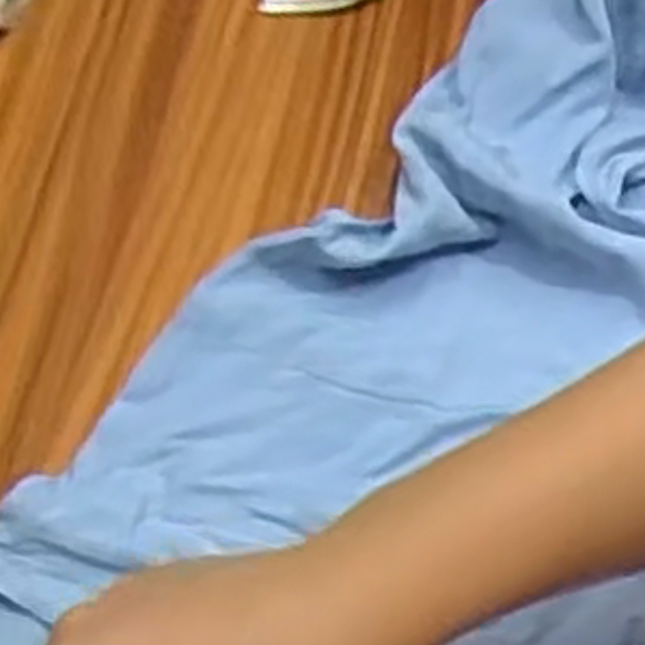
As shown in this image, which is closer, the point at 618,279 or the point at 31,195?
the point at 618,279

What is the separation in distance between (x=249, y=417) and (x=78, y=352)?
0.080 metres

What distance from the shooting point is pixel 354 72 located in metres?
0.615

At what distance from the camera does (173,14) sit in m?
0.623

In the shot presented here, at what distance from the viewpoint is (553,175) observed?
1.786ft

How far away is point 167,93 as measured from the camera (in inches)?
24.07

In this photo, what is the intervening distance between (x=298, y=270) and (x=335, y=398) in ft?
0.179

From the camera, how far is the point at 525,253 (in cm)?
54.4

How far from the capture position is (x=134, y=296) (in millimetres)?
580

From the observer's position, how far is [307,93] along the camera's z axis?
613mm

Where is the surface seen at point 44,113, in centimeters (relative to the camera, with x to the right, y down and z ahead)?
(-11.1, -8.4, 60.4)

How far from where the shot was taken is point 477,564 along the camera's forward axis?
380 millimetres

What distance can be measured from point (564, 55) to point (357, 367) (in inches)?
5.71

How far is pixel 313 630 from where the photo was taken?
0.390 meters

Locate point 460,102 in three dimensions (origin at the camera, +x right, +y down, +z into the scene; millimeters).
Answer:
(52, -83, 553)

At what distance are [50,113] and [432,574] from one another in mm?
299

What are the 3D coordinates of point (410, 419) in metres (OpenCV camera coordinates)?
(0.030, 0.033, 0.512)

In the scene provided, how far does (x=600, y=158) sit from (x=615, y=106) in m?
0.037
